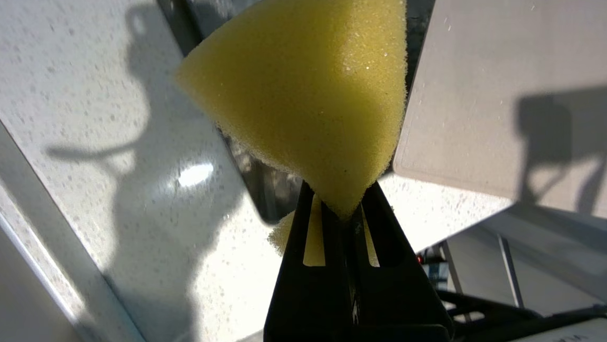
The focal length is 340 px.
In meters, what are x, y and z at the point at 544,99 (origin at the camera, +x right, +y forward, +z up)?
(0.274, 0.380, 0.081)

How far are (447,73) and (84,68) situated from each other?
33.6cm

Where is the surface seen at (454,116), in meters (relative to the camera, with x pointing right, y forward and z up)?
(0.160, 0.356, 0.057)

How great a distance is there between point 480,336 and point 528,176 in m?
0.228

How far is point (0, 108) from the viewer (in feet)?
0.926

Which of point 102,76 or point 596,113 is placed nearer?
point 102,76

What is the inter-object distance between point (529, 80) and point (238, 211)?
13.57 inches

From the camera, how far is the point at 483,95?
360 mm

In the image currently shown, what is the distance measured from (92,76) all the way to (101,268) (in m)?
0.174

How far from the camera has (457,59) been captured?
1.137 ft

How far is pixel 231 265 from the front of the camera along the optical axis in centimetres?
34.5

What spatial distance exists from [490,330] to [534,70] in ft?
1.136

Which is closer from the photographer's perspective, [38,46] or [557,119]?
[38,46]

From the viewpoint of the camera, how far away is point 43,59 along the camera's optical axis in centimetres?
28.1

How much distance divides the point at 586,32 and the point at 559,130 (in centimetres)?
11.2

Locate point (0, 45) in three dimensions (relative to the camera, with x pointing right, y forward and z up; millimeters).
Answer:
(-240, 274, 100)

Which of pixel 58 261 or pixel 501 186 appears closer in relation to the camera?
pixel 58 261

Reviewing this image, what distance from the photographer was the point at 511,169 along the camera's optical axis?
1.252ft

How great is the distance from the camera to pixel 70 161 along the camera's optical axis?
299 millimetres

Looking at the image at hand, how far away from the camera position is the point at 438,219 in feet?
1.227

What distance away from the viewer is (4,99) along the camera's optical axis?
0.923ft
